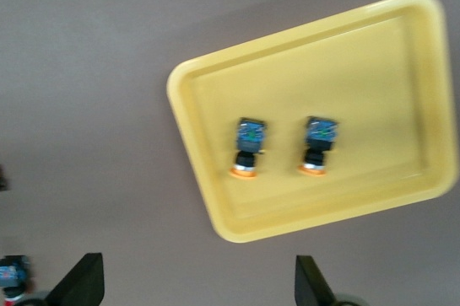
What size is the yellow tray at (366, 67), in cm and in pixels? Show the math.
Actual size ≈ 33.8 cm
Edges: (192, 164), (450, 86)
Apparent size = √((450 - 192)² + (164 - 86)²) = 270 px
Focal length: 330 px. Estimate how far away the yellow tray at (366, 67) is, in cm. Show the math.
Distance from the camera = focal length × actual size / apparent size = 330 × 33.8 / 270 = 41.3 cm
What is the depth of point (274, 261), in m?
0.508
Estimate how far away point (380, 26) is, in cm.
40.2
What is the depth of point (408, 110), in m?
0.429
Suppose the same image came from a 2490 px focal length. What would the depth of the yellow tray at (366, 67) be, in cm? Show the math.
Distance from the camera = focal length × actual size / apparent size = 2490 × 33.8 / 270 = 311.7 cm
